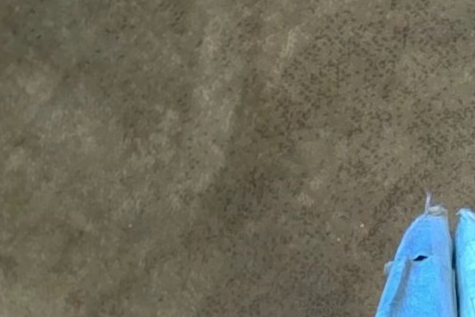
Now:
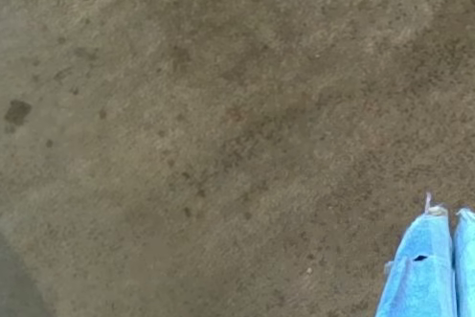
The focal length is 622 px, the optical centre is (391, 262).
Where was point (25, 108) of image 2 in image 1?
out of view
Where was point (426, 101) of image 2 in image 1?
[244, 234]
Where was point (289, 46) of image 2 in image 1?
[102, 224]
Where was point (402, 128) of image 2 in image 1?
[231, 267]
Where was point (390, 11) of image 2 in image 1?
[183, 163]
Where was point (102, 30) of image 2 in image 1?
out of view
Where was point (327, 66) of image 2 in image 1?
[142, 231]
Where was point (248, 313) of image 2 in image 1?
out of view
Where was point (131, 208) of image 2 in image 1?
out of view
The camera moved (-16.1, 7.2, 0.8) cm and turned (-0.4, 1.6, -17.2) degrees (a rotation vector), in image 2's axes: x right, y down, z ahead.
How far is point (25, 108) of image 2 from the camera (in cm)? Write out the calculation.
Match in image 1: out of view, so can't triangulate
Depth by eye ≈ 53.8 cm
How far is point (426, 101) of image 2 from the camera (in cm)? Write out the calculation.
Match in image 1: (244, 234)
Lens distortion: small
Corrected for the turn = (244, 234) rotated by (0.4, -1.6, 17.2) degrees = (241, 184)
Parallax in x = 241 - 426 = -185 px
Pixels from centre = 241 - 391 = -150 px
Depth = (focal length · move right - pixels from centre · move ahead) / parallax = (622 · (-16.1) - (-150) · 0.8) / (-185) = (-10014.2 - (-120)) / (-185) = -9894.2 / (-185) = 53.5 cm
